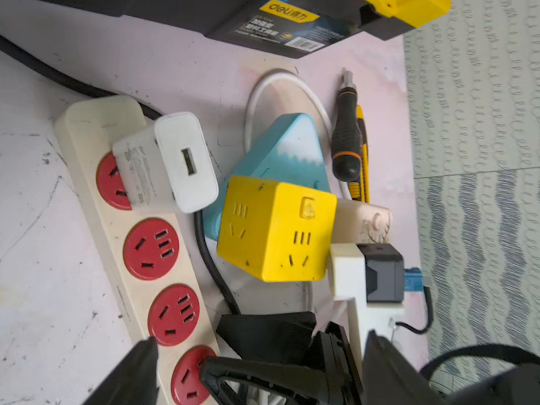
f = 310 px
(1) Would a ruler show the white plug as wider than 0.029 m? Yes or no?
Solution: yes
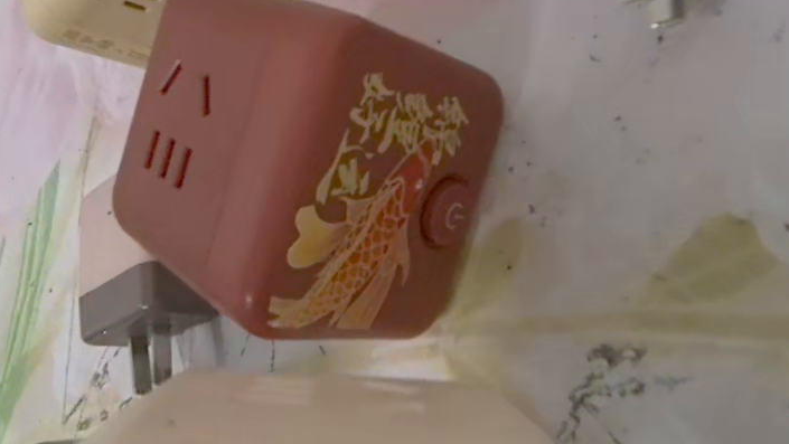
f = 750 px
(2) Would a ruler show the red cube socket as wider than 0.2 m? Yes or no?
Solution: no
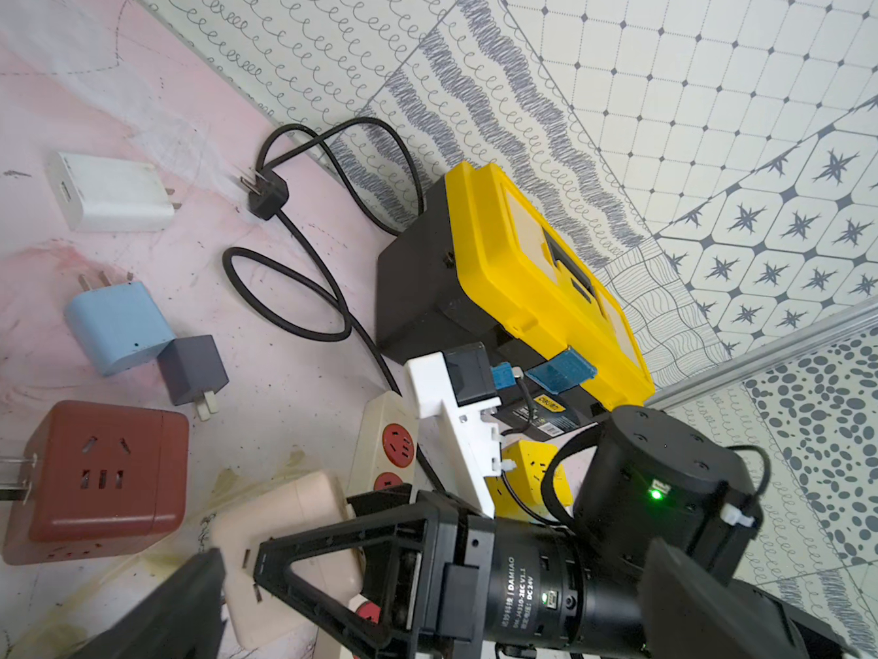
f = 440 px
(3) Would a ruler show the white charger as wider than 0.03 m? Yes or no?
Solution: yes
